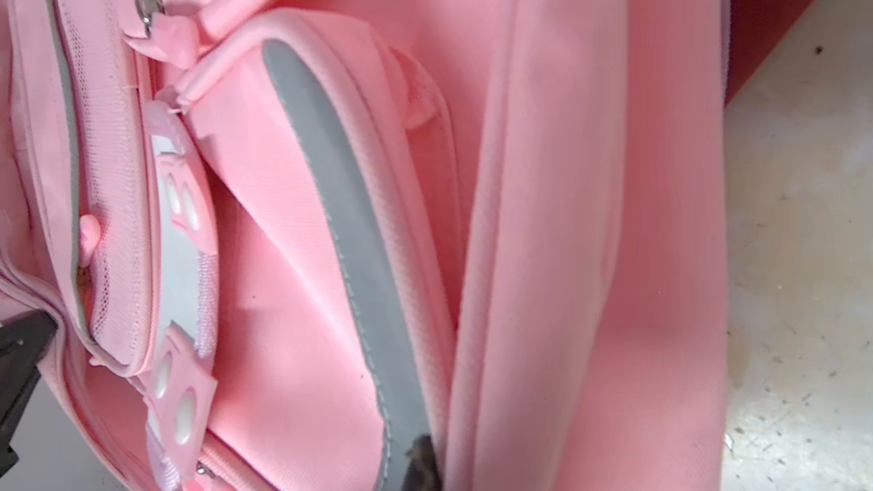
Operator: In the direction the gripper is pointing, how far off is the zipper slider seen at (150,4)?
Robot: 0.122 metres
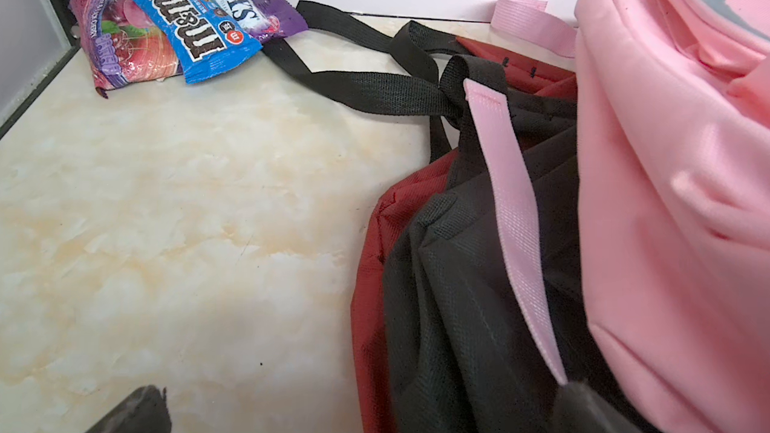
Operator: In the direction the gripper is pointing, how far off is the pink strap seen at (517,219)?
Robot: 0.068 metres
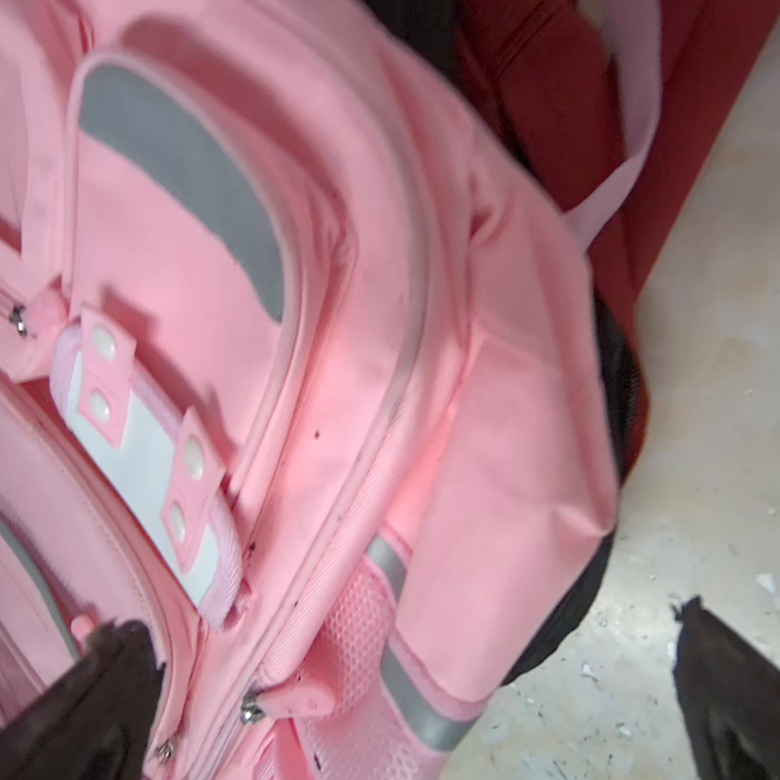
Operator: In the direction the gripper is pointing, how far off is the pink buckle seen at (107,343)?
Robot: 0.110 metres
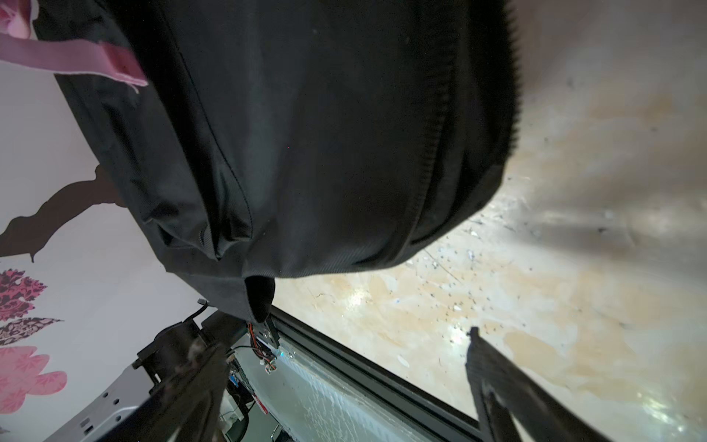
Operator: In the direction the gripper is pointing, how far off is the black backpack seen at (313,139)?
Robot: 0.049 metres
